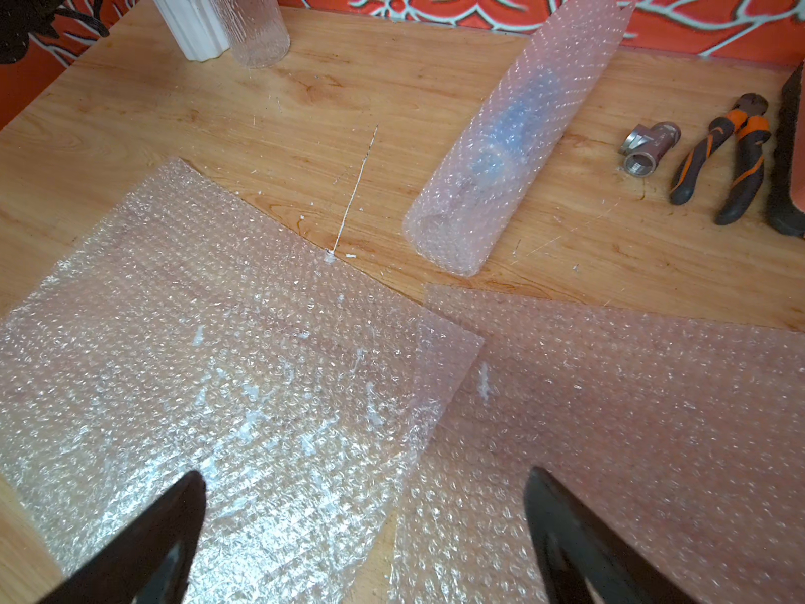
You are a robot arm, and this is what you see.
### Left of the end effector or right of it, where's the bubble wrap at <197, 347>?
left

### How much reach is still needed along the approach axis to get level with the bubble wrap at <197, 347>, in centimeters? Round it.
19 centimeters

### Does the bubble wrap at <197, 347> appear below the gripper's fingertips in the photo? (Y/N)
N

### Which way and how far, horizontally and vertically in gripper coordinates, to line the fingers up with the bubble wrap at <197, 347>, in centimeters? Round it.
16 centimeters left and 9 centimeters down

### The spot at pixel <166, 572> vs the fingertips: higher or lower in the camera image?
lower

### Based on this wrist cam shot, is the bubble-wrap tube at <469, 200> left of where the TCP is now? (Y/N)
N

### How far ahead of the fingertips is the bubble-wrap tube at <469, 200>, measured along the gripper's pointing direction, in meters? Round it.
0.21 meters

